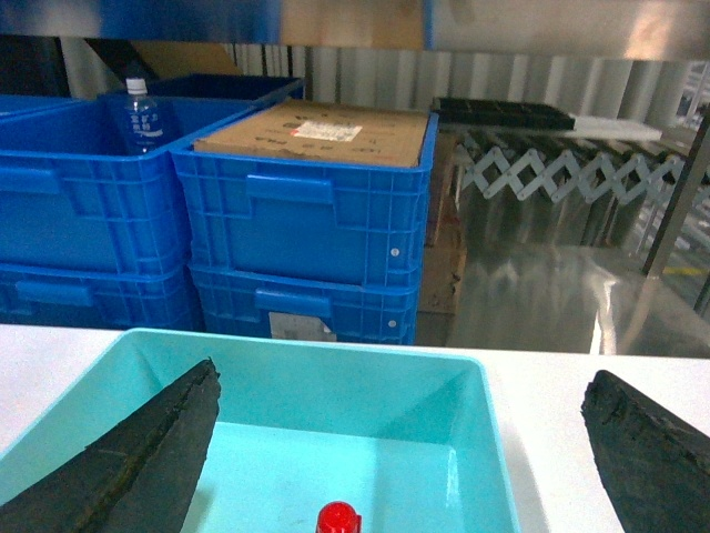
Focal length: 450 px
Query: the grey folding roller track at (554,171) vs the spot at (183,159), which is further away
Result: The grey folding roller track at (554,171)
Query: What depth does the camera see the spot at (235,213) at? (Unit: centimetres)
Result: Approximately 56.4 cm
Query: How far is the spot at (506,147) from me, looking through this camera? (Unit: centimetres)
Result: Approximately 142.0 cm
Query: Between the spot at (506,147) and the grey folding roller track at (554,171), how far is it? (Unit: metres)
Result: Approximately 0.171 m
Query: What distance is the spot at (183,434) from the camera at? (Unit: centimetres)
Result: Approximately 8.2 cm
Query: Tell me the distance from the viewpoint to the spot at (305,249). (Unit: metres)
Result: Approximately 0.575 m
